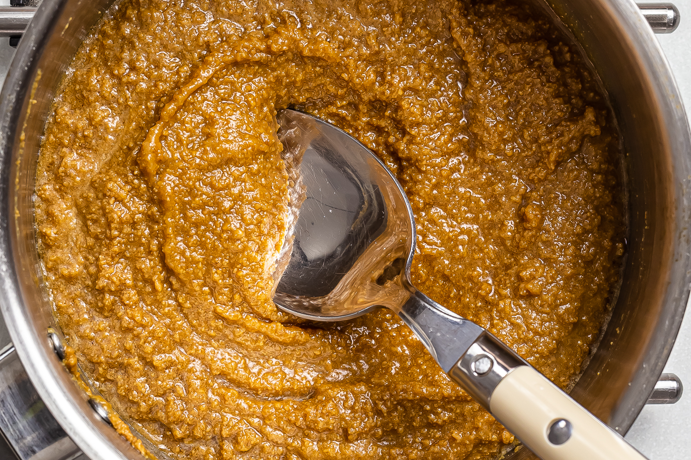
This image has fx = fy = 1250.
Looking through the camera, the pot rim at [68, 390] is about 28.2 cm away.
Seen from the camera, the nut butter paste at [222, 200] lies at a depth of 30.3 cm.
